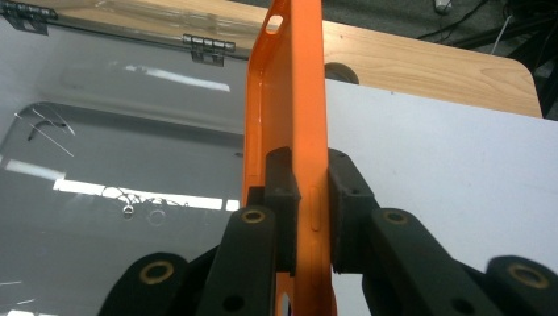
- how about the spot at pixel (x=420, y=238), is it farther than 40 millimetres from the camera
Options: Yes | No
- Yes
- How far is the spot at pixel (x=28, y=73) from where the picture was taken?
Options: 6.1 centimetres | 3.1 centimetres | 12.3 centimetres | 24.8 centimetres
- 24.8 centimetres
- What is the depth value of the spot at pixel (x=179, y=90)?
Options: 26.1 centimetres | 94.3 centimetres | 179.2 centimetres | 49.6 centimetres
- 26.1 centimetres
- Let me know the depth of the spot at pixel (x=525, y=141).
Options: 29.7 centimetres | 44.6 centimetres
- 29.7 centimetres
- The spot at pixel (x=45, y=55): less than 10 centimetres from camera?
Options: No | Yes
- No
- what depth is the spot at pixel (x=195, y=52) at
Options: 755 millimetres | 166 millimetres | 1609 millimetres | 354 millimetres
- 166 millimetres
